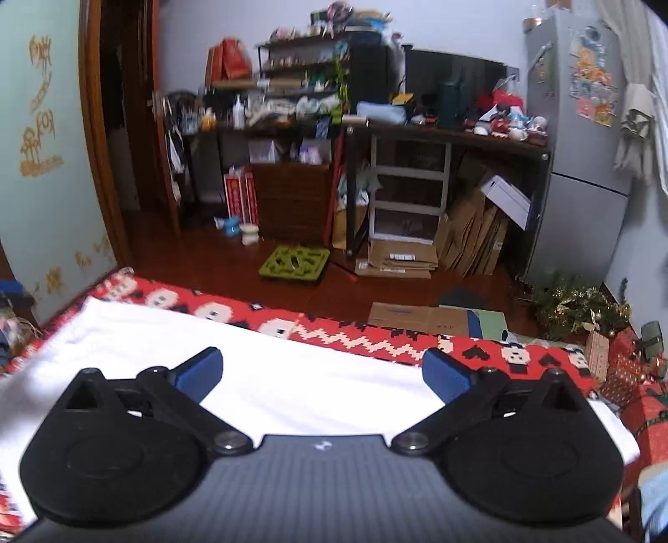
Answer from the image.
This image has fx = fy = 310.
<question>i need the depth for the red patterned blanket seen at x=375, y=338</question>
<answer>0.45 m.</answer>
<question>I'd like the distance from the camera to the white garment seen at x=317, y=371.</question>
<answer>0.38 m.</answer>
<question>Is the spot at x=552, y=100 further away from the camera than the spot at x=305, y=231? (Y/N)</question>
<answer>N.</answer>
